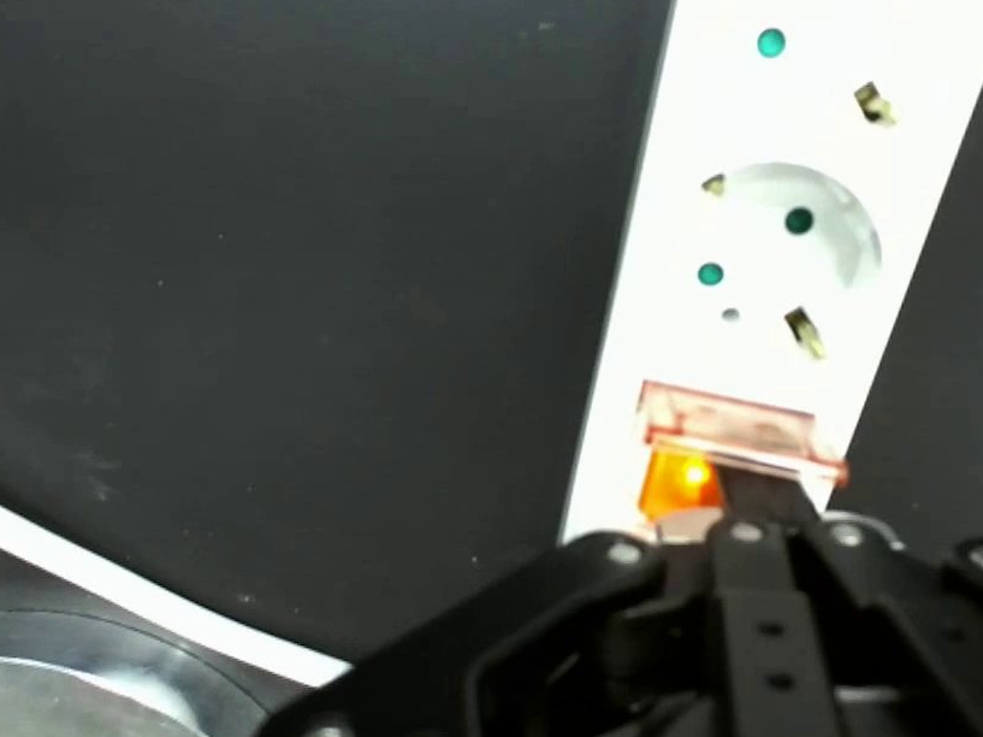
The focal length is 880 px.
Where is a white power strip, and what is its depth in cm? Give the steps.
Location: (789, 183)
Endpoints: (629, 215), (909, 275)
Size in the image = √((909 − 629)² + (275 − 215)²) = 286 px
Physical size ≈ 5.1 cm
Depth = focal length × physical size / size in the image = 880 × 5.1 / 286 = 15.7 cm
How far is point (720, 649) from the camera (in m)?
0.095
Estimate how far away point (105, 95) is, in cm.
18.7
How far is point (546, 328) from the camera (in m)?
0.201
